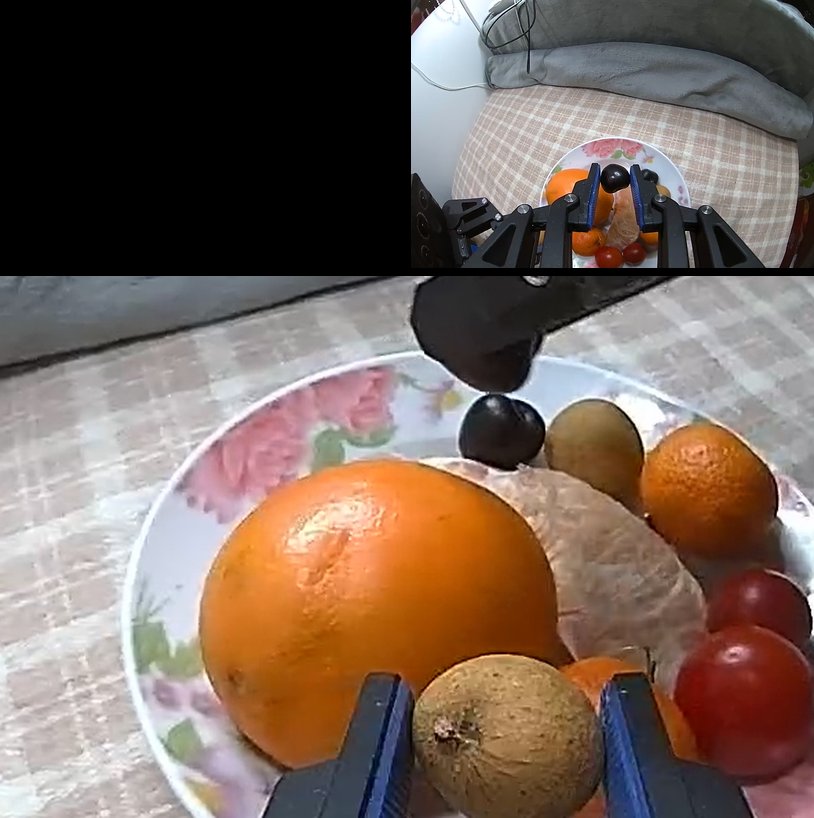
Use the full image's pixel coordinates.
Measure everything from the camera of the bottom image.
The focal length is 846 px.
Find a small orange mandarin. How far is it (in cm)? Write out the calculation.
Location: (710, 488)
Edges: (657, 443), (760, 546)
Apparent size = √((760 - 657)² + (546 - 443)²) = 146 px
Physical size ≈ 3.7 cm
Depth = focal length × physical size / apparent size = 846 × 3.7 / 146 = 21.4 cm
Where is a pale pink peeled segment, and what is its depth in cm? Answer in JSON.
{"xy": [620, 577], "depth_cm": 20.1}
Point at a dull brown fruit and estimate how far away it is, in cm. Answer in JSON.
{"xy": [509, 741], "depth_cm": 11.8}
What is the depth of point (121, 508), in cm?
23.2
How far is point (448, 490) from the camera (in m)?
0.16
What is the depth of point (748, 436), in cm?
30.0
